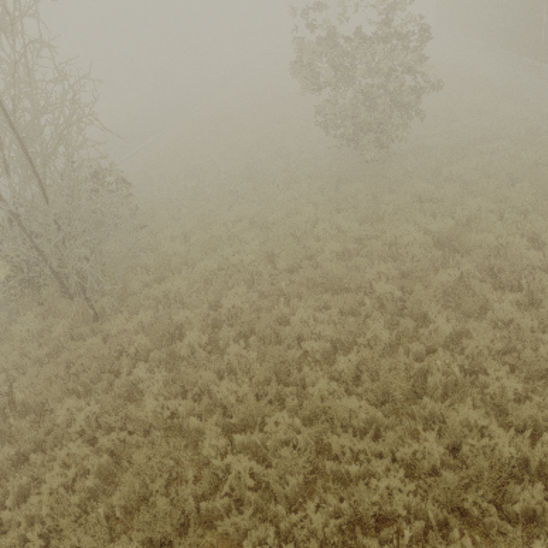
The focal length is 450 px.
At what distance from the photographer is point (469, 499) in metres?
5.64

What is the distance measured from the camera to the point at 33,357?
9408mm

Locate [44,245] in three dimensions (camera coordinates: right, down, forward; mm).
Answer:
(-5108, -662, 9760)

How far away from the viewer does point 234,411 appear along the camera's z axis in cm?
753

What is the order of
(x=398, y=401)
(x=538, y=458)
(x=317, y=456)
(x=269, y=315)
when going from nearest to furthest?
(x=538, y=458), (x=317, y=456), (x=398, y=401), (x=269, y=315)

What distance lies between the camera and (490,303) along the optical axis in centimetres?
861

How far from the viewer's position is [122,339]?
30.0ft

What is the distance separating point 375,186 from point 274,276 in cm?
490

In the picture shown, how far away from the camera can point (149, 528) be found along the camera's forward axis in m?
6.25

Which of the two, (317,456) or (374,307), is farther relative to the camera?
(374,307)

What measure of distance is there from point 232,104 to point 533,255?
26402 mm

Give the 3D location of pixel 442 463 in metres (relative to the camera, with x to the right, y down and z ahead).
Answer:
(2.15, 2.40, 6.34)

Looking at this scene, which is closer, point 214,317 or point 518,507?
point 518,507

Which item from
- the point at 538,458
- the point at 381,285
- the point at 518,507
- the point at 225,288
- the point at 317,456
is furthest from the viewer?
the point at 225,288

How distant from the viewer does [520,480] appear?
20.0ft

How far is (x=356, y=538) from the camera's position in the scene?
5794 millimetres

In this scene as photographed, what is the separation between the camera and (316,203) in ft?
46.2

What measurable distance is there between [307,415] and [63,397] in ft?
14.2

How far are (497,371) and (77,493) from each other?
6.34 m

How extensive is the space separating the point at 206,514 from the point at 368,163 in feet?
39.6

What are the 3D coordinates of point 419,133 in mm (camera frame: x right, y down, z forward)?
(5748, -5636, 17806)

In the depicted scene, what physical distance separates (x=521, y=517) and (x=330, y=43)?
13038mm

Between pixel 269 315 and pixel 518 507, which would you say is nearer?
pixel 518 507
